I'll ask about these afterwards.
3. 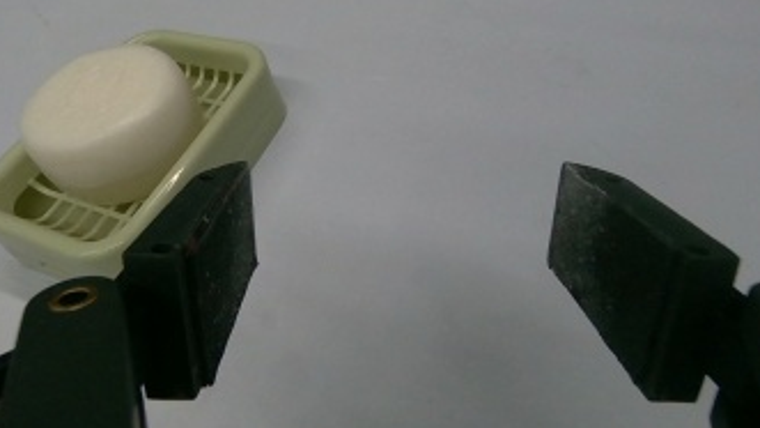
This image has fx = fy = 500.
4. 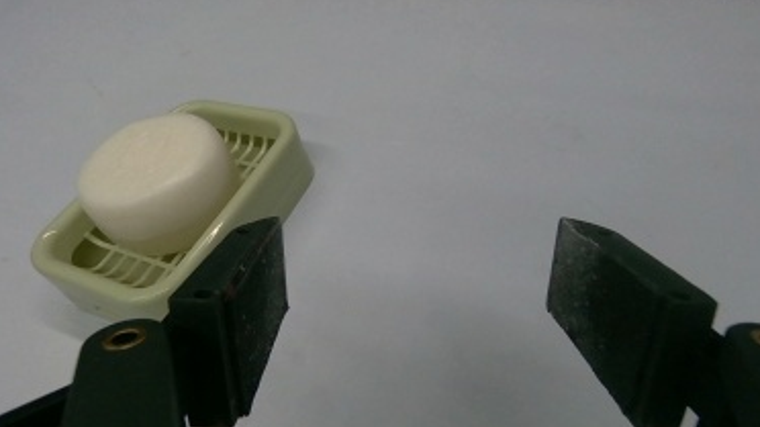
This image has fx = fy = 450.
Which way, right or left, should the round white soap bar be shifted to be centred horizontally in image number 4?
Right

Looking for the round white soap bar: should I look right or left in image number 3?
Left

